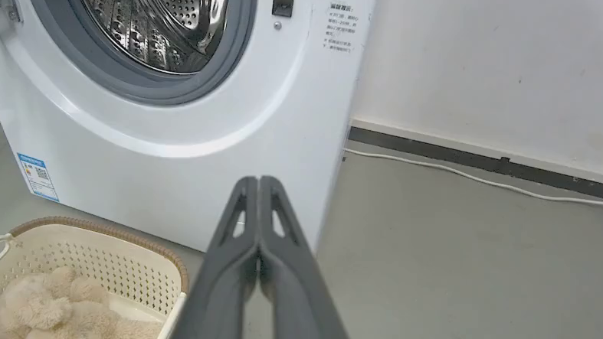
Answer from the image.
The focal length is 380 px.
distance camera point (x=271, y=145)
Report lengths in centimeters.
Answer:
49.8 centimeters.
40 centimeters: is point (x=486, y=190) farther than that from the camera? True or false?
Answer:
True.
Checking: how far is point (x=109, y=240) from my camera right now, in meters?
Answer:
0.549 meters.
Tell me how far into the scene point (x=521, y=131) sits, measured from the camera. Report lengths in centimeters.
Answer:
96.9 centimeters.
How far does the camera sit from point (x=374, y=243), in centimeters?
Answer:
81.2 centimeters.
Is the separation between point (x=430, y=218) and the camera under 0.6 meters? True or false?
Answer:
False.
